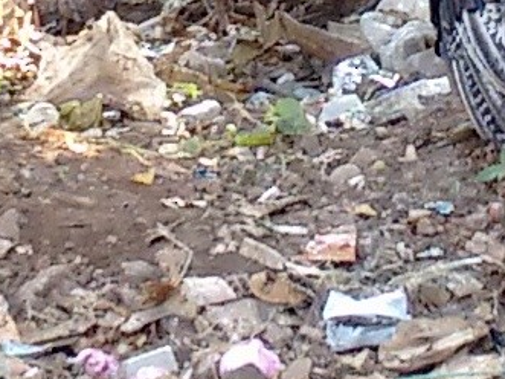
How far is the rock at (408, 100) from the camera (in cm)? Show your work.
Endpoints: (369, 114), (450, 87)
True span ≈ 27.7 cm
Span in the image = √((450 - 369)² + (114 - 87)²) = 85 px
Focal length ≈ 1710 px
Depth = focal length × true span / span in the image = 1710 × 27.7 / 85 = 557.3 cm
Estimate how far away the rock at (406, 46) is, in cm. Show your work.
Endpoints: (379, 59), (439, 59)
True span ≈ 21.6 cm
Span in the image = 439 - 379 = 60 px
Depth = focal length × true span / span in the image = 1710 × 21.6 / 60 = 615.6 cm
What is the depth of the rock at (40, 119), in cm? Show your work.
Endpoints: (16, 118), (60, 118)
True span ≈ 13.4 cm
Span in the image = 60 - 16 = 44 px
Depth = focal length × true span / span in the image = 1710 × 13.4 / 44 = 520.8 cm
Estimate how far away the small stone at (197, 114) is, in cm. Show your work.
Endpoints: (182, 121), (221, 106)
True span ≈ 14.0 cm
Span in the image = √((221 - 182)² + (121 - 106)²) = 42 px
Depth = focal length × true span / span in the image = 1710 × 14.0 / 42 = 570.0 cm
